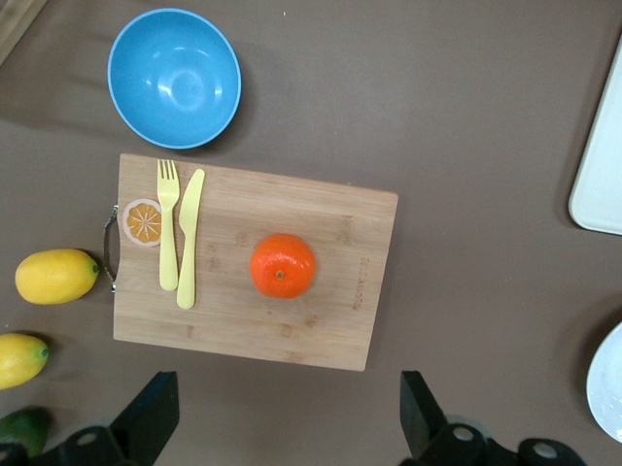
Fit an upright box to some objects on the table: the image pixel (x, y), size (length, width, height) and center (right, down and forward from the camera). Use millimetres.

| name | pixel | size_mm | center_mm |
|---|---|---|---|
| blue bowl | [174, 78] | [130, 130, 51] | [-140, -160, 409] |
| yellow lemon | [49, 277] | [78, 59, 55] | [-293, 47, 445] |

